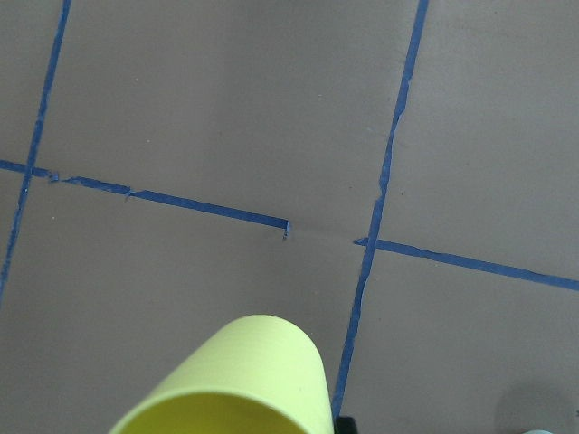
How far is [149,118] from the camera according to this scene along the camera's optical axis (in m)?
0.470

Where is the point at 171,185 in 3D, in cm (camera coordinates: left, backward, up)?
(13.2, -46.3, 3.3)

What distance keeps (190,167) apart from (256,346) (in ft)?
1.166

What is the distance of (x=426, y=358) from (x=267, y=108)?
313 mm

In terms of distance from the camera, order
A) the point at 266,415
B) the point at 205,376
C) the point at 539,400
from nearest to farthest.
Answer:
the point at 205,376 < the point at 266,415 < the point at 539,400

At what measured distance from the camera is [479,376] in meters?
0.425

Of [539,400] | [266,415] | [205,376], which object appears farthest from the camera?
[539,400]

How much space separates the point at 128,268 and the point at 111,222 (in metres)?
0.055

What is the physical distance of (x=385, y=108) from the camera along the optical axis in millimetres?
448

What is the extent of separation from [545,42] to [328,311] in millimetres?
364

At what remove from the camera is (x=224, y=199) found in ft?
1.501

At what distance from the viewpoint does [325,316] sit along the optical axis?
1.449 ft

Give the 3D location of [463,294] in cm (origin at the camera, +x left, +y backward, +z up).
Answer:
(-17.8, -43.1, -8.1)

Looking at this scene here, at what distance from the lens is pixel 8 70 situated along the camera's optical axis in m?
0.488

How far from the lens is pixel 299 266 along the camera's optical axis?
1.466 feet

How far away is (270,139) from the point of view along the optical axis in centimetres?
45.7

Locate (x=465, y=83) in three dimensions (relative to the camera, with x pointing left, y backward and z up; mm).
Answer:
(-185, -442, 140)

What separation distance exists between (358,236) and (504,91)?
0.707ft

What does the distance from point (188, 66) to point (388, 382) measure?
0.404 meters

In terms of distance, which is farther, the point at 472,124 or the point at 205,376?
the point at 472,124

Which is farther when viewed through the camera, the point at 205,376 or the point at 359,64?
the point at 359,64

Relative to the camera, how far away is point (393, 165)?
0.444 metres
